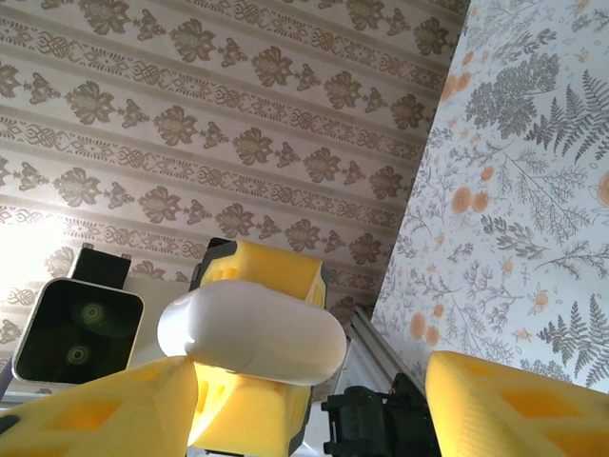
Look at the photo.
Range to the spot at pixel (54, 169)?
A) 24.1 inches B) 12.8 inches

A)

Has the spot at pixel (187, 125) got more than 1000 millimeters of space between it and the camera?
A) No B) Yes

A)

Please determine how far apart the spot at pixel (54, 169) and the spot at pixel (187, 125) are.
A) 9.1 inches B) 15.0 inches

A)

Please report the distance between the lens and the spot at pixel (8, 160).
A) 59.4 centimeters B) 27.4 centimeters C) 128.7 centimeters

A)

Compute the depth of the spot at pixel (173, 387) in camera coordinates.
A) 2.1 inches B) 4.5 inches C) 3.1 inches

C)

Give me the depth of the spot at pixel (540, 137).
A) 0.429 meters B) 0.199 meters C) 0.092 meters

A)

